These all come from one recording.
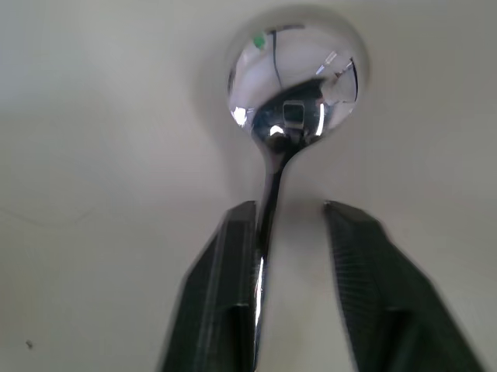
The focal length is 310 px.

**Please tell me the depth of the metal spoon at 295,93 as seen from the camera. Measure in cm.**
8.6 centimetres

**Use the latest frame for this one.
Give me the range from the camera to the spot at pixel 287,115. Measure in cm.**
8.7 centimetres

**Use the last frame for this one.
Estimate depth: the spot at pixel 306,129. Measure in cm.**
8.8 centimetres

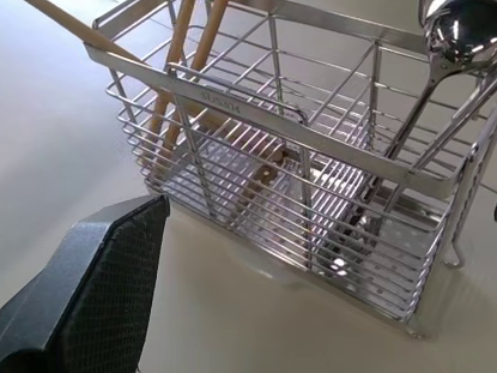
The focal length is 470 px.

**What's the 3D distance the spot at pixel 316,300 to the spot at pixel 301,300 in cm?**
0.9 centimetres

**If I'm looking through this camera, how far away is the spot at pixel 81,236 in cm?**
7.6 centimetres

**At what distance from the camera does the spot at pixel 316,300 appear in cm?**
28.9 centimetres

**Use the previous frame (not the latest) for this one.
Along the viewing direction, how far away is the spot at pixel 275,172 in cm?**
9.7 centimetres

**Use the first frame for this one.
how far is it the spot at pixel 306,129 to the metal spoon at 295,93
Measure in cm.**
1.1 centimetres

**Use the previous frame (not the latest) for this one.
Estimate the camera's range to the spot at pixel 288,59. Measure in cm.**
8.5 centimetres

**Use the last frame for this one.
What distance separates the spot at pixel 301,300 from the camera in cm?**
29.1 centimetres

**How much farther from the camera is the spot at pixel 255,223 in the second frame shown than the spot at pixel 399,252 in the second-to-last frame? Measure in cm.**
25.6 centimetres

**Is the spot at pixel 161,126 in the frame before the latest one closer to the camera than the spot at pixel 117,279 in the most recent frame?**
No

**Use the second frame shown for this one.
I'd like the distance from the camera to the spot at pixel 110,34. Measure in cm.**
26.4 centimetres

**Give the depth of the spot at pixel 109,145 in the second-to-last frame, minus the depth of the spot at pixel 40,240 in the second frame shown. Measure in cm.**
-22.9 centimetres

